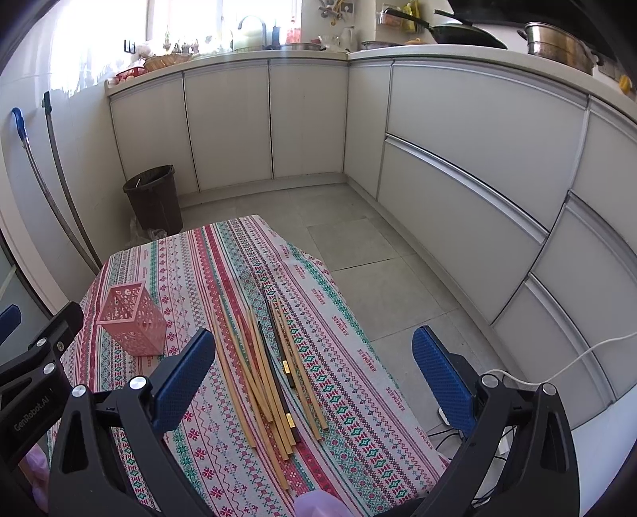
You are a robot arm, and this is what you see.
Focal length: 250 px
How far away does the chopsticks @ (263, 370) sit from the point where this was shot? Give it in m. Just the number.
0.312

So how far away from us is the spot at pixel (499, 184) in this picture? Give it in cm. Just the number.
45.3

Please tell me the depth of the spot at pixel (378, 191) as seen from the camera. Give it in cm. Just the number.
104.6

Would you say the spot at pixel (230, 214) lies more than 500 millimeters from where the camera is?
yes

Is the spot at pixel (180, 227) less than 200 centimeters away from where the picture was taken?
yes

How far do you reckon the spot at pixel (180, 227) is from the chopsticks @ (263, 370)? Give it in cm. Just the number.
98.0

